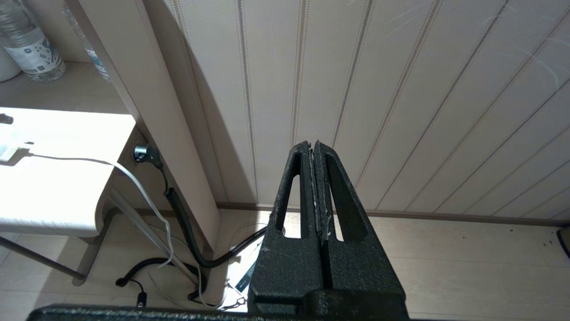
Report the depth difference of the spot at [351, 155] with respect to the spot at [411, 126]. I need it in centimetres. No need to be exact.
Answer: ~13 cm
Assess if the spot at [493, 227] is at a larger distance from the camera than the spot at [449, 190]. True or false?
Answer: True
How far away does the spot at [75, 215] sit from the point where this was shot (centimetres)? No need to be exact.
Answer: ~42 cm
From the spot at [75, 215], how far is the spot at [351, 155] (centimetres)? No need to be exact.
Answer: ~72 cm
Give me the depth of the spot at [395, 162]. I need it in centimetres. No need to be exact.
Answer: ~91 cm
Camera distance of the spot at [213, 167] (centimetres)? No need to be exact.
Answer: ~101 cm
